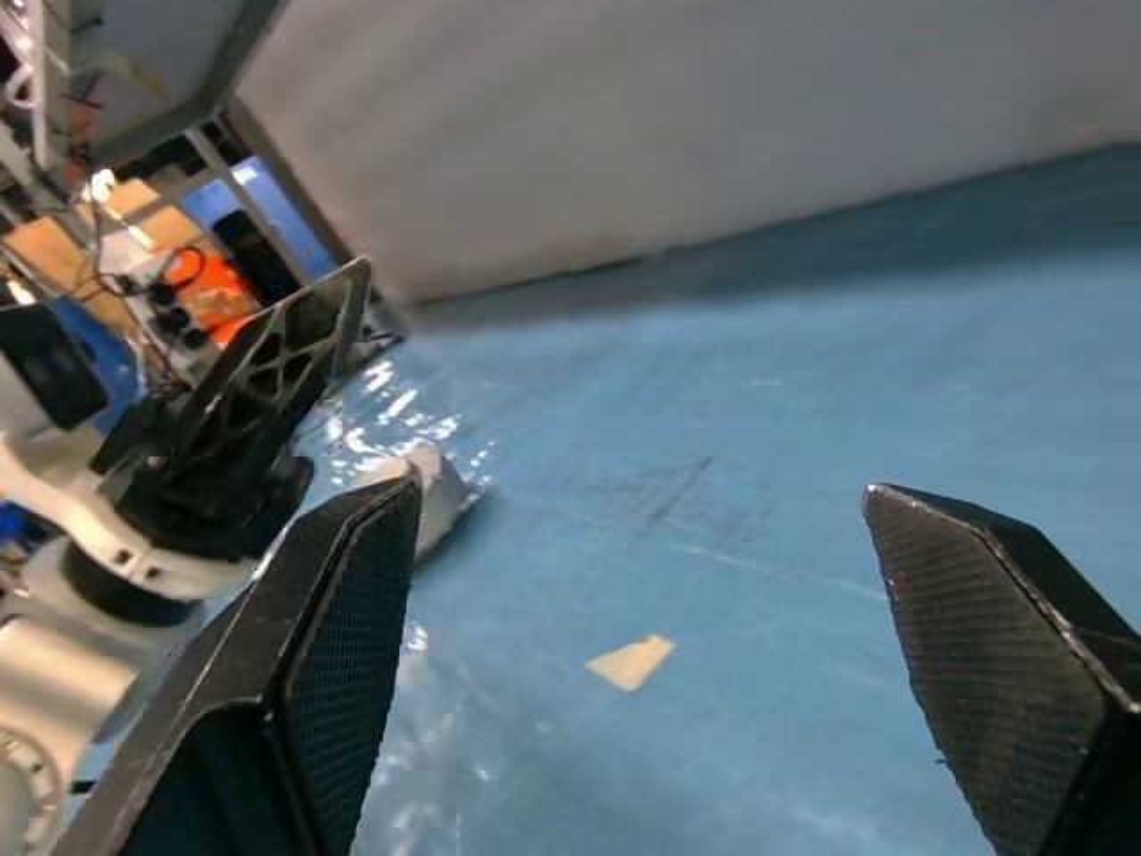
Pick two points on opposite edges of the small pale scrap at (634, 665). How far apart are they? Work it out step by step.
Real span ≈ 2.8 cm
Endpoints: (604, 678), (671, 650)
Span in the image = √((671 − 604)² + (678 − 650)²) = 73 px
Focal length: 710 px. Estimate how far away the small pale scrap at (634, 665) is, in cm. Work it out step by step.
Depth = focal length × real span ÷ span in the image = 710 × 2.8 ÷ 73 = 27.2 cm
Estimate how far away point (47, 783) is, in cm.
19.8
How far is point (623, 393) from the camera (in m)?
0.466
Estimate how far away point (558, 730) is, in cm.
25.6
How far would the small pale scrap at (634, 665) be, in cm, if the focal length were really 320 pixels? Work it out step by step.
Depth = focal length × real span ÷ span in the image = 320 × 2.8 ÷ 73 = 12.3 cm
